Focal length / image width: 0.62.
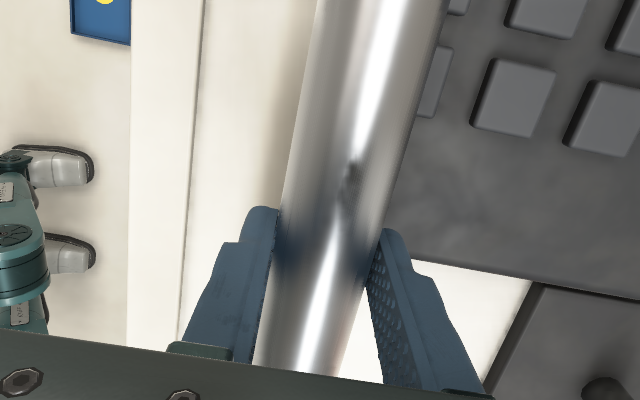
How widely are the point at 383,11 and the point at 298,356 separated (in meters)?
0.11

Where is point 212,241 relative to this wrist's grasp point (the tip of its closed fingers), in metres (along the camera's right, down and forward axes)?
(-0.060, 0.007, 0.069)

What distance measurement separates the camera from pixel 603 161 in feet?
0.58

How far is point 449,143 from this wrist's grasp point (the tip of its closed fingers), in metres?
0.07

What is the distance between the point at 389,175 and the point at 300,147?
28 mm

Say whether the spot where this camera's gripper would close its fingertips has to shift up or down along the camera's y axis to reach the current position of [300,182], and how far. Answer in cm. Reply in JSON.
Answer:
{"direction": "up", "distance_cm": 2.0}

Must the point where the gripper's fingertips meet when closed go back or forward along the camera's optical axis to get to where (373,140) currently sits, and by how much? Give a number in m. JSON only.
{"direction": "back", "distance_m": 0.041}

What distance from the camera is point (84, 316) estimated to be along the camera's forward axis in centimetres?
121.2

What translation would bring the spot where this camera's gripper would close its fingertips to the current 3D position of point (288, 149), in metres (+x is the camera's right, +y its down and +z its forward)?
(-0.016, -0.040, 0.048)

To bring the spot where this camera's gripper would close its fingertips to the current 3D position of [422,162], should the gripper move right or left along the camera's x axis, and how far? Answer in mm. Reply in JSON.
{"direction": "right", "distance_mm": 45}

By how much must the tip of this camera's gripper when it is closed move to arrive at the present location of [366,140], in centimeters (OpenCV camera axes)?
(1.2, -3.2, -4.2)

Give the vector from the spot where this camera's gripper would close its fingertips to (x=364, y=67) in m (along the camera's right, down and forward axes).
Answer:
(0.011, -0.049, -0.049)

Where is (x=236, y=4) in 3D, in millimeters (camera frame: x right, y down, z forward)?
(-36, -85, 175)

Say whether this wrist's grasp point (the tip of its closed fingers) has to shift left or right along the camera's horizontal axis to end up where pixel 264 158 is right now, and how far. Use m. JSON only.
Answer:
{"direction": "left", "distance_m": 0.029}

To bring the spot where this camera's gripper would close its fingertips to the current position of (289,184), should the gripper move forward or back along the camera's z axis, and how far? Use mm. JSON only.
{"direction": "back", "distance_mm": 25}

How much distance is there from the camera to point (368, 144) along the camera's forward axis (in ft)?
0.36

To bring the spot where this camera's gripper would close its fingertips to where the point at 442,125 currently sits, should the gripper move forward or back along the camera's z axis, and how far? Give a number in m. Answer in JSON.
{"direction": "forward", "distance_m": 0.020}

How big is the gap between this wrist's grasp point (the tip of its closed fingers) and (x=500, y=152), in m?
0.09

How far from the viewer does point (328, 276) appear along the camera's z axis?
5.04 inches

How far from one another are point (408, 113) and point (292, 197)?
0.04 m
